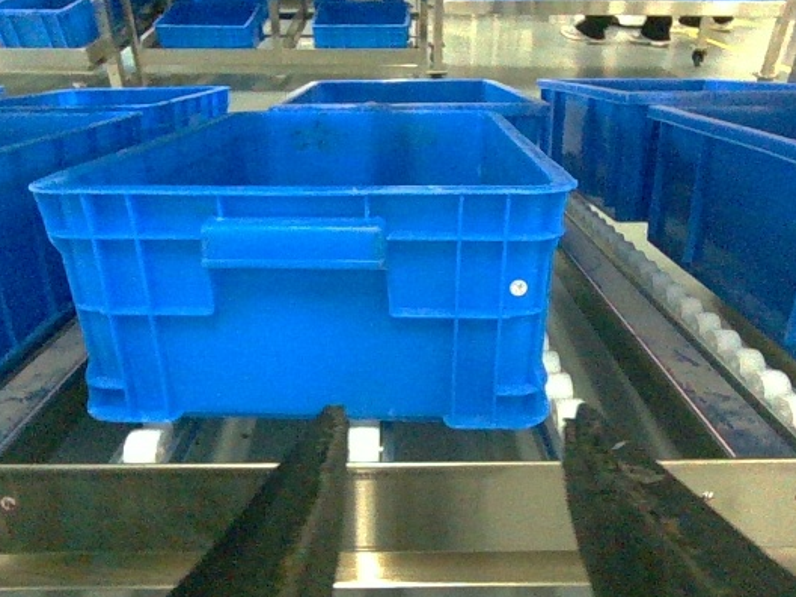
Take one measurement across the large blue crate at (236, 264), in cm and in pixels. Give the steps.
Actual size ~ 29.1 cm
Endpoints: (65, 261), (551, 270)
Size in the image = sqrt((551 - 65)**2 + (270 - 261)**2) = 486 px
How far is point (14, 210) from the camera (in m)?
0.489
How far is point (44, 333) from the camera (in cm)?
53.3
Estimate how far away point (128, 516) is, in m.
0.342
